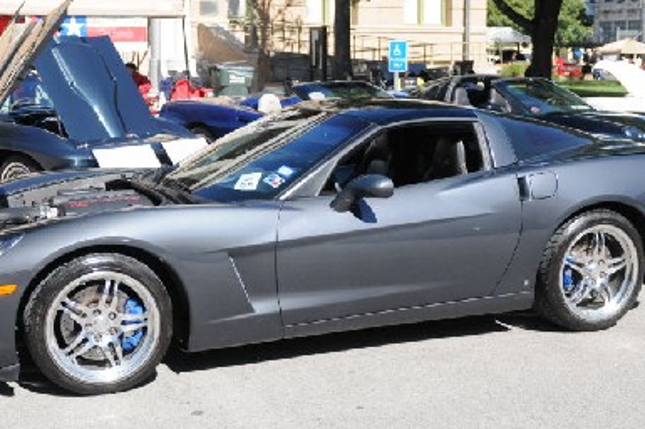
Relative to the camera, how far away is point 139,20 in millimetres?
24929

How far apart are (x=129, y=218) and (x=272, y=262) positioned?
2.33ft

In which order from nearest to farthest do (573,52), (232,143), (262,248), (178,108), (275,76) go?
(262,248), (232,143), (178,108), (275,76), (573,52)

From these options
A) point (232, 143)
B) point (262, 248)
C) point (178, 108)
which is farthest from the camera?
point (178, 108)

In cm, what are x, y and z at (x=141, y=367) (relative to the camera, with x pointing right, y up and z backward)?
(-85, -72, -527)

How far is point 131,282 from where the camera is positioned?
204 inches

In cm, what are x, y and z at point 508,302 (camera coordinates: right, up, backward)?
(101, -48, -608)

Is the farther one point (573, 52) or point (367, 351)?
point (573, 52)

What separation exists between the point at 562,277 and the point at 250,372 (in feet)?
6.01

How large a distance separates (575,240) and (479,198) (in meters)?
0.65

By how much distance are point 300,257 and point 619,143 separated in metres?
2.37

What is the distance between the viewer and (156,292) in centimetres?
523

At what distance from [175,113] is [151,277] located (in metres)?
9.12

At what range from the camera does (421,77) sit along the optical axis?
2615cm

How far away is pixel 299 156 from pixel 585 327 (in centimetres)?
191

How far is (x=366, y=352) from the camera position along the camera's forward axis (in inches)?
234

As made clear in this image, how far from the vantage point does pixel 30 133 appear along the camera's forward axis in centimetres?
1033

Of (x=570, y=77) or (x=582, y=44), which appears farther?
(x=582, y=44)

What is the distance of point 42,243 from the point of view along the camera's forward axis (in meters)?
5.04

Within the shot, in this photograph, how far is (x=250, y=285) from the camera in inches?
212

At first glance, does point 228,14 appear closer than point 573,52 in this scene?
Yes

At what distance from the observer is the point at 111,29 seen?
23.6 metres

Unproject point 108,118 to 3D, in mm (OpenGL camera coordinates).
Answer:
(-1968, 884, -10318)
